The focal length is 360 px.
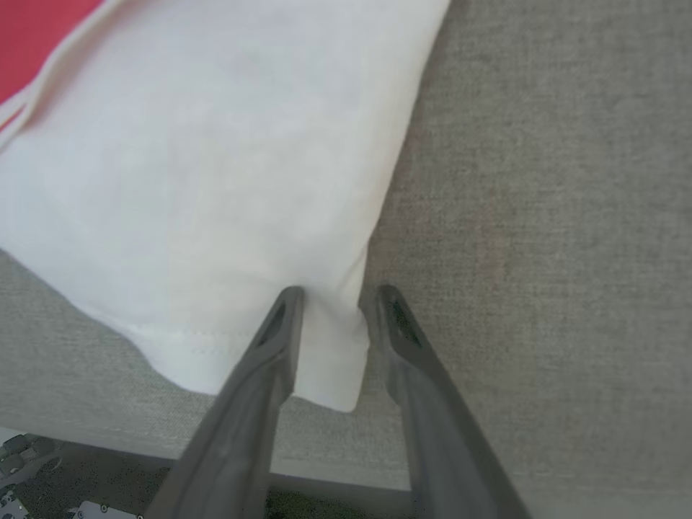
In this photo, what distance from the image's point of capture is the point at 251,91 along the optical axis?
0.295 feet

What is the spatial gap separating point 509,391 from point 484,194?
0.06m

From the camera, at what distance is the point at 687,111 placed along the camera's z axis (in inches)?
3.17

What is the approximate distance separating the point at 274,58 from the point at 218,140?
0.03 meters

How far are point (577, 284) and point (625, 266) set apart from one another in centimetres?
1.3

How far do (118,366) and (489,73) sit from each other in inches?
6.45

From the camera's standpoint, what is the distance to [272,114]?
90 mm

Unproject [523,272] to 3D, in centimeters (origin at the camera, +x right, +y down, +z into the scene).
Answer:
(4.9, 0.4, 9.6)

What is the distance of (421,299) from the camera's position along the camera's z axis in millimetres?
103

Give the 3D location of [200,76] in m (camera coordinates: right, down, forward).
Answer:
(-0.037, -0.047, 0.089)

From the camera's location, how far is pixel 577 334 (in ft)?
0.32

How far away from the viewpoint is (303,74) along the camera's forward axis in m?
0.09

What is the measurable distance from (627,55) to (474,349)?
8.3 cm

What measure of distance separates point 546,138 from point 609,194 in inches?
0.85

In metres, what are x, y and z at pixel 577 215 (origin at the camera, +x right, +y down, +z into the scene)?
(0.061, -0.012, 0.091)

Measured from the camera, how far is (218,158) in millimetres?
94

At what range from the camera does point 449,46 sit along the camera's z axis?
0.288ft

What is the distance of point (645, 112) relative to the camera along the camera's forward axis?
0.271ft
